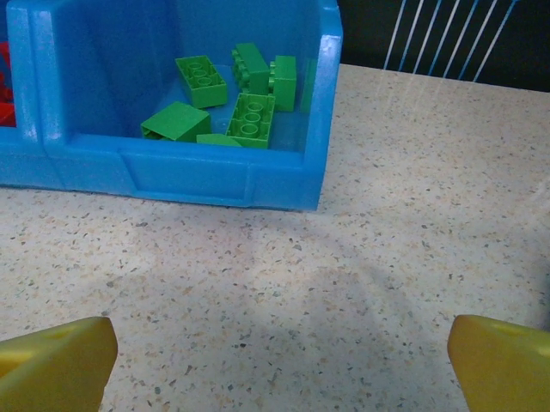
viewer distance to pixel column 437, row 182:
26.4 cm
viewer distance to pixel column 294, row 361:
16.5 cm
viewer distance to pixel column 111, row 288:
18.6 cm
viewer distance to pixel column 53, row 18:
16.5 cm
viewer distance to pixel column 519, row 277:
20.7 cm
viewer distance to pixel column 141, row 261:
19.9 cm
